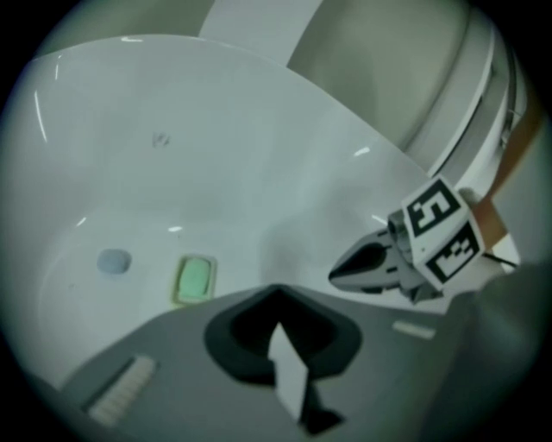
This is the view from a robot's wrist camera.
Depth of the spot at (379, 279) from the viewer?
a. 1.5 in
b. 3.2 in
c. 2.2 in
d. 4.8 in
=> d. 4.8 in
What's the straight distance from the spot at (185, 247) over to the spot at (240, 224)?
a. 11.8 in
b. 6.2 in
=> b. 6.2 in
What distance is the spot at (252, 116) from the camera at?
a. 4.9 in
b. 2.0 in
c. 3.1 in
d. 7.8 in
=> d. 7.8 in
